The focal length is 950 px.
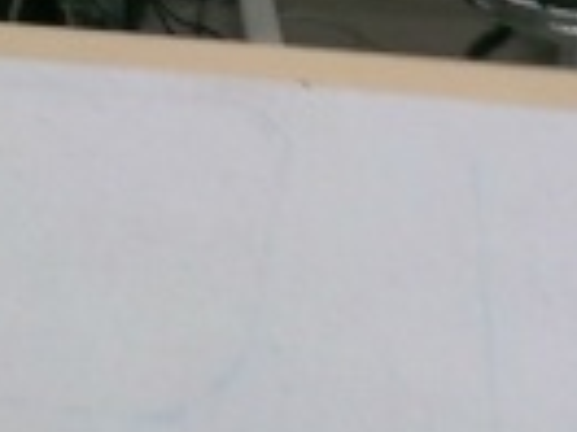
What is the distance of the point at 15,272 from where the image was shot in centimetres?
31.7

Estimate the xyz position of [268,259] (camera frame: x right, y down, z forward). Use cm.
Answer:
(-0.8, 1.5, 33.2)

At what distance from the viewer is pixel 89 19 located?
1.82m

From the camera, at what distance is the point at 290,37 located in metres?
1.95

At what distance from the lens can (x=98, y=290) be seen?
31.4cm

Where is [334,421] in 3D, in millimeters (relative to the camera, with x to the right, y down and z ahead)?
(12, 57, 277)

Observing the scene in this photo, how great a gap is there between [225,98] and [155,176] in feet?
0.22

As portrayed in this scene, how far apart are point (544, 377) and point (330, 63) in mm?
238

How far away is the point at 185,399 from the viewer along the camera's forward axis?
27.9cm

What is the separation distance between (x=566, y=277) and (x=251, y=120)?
14.2 cm

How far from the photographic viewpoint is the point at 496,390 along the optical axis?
0.29 m

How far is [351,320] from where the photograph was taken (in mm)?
310

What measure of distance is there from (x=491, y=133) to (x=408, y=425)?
16.5 centimetres

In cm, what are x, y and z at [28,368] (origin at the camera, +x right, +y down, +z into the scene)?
(-7.9, 4.6, 28.3)

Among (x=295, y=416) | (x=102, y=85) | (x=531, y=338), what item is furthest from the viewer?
(x=102, y=85)

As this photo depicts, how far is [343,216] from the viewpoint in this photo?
0.35 m

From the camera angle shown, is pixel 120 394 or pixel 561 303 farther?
pixel 561 303

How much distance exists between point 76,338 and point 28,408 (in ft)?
0.10

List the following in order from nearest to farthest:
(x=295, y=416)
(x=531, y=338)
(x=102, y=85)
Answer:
1. (x=295, y=416)
2. (x=531, y=338)
3. (x=102, y=85)

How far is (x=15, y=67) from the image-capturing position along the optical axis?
431 millimetres

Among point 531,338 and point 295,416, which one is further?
point 531,338

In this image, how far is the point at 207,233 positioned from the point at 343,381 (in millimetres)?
81

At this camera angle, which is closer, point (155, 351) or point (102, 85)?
point (155, 351)
